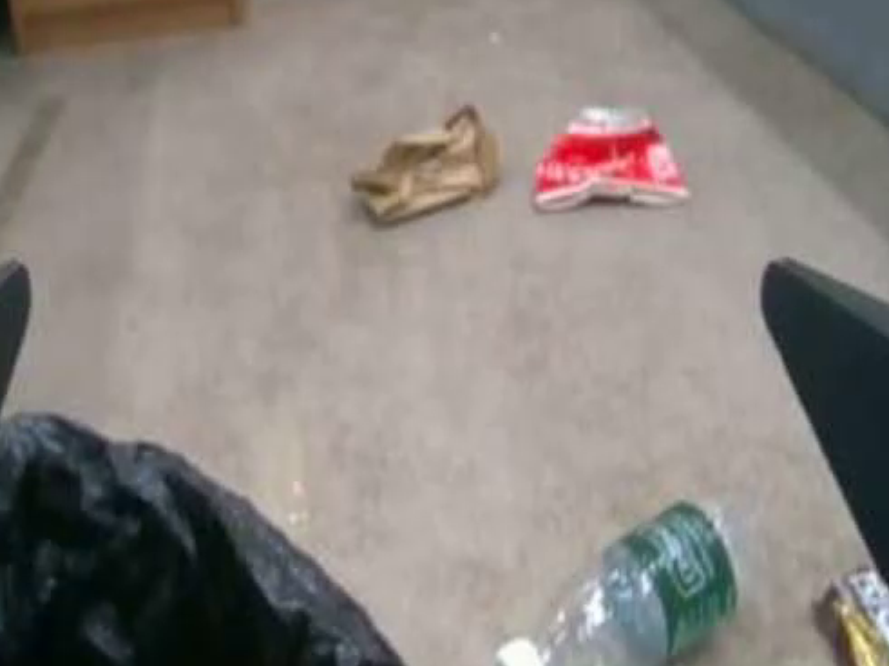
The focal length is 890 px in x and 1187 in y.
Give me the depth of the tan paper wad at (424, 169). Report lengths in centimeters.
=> 100.0
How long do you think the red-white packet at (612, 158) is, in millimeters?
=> 148
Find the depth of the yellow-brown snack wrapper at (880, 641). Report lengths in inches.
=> 20.9
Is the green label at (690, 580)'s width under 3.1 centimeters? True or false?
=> false
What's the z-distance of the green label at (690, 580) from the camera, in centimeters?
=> 52.2
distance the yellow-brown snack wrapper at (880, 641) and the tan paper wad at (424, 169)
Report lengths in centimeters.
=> 57.7
